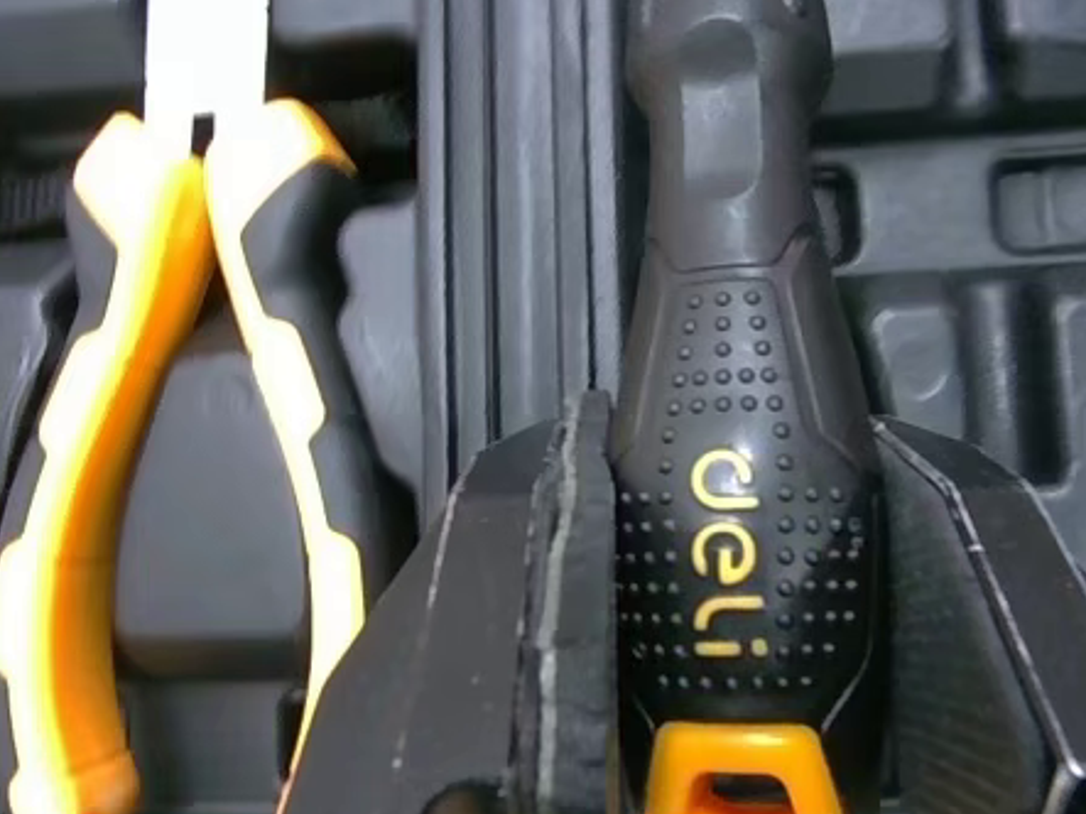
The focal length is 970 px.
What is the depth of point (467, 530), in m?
0.068
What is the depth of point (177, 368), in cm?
12.6
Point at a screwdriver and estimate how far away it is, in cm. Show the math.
Position in the image: (748, 491)
Edge pixels: (626, 362), (856, 355)
Apparent span = √((856 - 626)² + (362 - 355)²) = 230 px
Physical span ≈ 2.0 cm
Depth = focal length · physical span / apparent span = 970 · 2.0 / 230 = 8.4 cm
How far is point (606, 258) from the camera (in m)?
0.114
